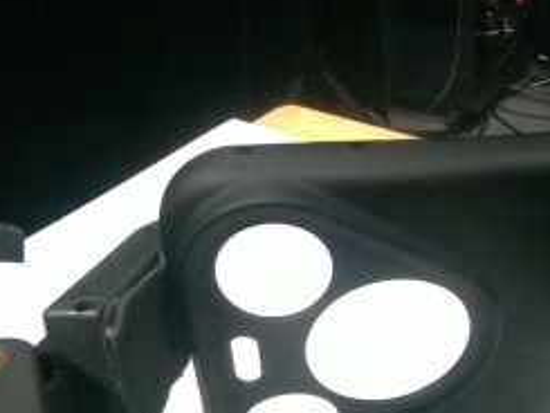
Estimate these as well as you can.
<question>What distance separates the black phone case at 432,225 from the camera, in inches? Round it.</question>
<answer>3 in</answer>
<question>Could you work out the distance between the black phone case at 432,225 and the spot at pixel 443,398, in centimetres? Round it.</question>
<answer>4 cm</answer>
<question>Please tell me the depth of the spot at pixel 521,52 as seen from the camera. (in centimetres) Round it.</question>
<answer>182 cm</answer>
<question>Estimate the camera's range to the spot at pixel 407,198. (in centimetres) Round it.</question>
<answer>7 cm</answer>
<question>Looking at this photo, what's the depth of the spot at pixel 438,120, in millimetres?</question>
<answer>1713 mm</answer>
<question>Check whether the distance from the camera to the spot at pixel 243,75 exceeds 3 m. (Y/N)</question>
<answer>N</answer>
